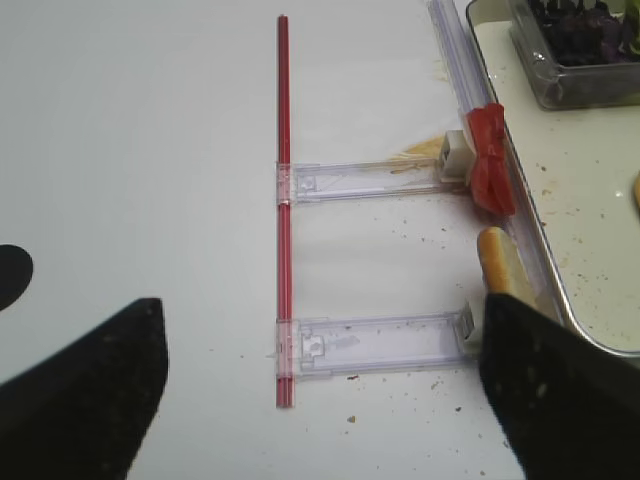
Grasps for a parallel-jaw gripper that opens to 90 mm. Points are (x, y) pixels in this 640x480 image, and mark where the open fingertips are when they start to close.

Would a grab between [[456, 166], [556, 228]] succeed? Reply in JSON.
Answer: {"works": false, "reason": "slips"}

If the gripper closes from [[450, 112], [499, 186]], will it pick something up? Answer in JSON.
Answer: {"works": false, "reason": "finger_hits_object"}

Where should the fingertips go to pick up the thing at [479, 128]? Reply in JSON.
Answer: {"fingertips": [[417, 164], [532, 153]]}

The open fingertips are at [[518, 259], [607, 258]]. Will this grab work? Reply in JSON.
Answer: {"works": false, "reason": "finger_hits_object"}

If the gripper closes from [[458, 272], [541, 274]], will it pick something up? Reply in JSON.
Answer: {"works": true}

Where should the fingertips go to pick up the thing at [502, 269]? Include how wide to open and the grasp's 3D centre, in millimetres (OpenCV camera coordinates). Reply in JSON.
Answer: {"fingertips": [[455, 277], [543, 272]], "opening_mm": 53, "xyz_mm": [109, 36, 302]}

